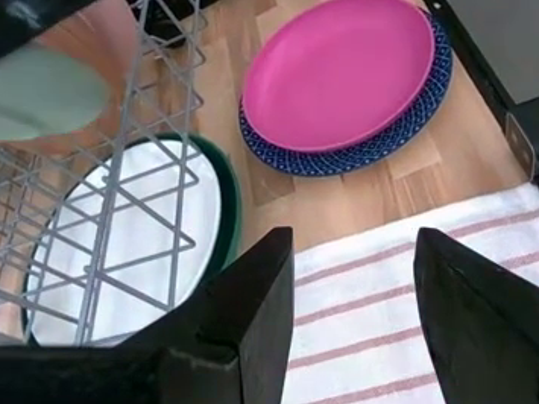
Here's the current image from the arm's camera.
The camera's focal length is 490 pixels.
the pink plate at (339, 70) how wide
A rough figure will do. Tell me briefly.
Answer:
Approximately 19 cm.
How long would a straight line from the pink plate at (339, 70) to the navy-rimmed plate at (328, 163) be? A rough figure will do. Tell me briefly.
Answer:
Roughly 11 cm in a straight line.
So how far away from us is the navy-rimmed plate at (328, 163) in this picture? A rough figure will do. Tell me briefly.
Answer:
Looks like 44 cm.
